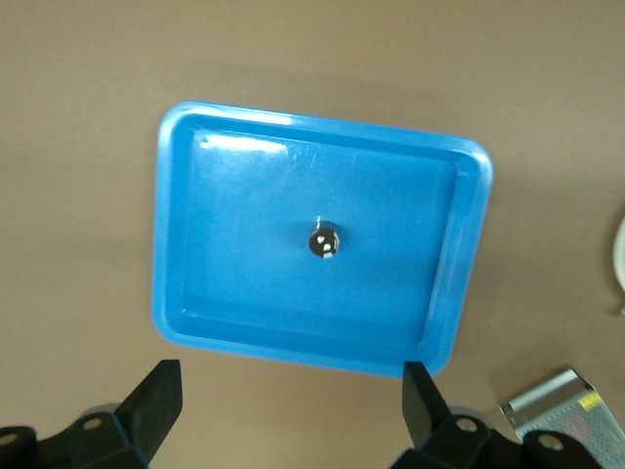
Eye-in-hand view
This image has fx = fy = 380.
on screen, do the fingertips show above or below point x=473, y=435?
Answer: above
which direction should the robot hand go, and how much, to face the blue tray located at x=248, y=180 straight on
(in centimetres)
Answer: 6.2 cm left and 10.3 cm up
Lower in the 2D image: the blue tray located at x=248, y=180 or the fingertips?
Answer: the fingertips
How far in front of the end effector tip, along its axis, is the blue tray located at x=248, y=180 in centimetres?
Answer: 25.4 cm
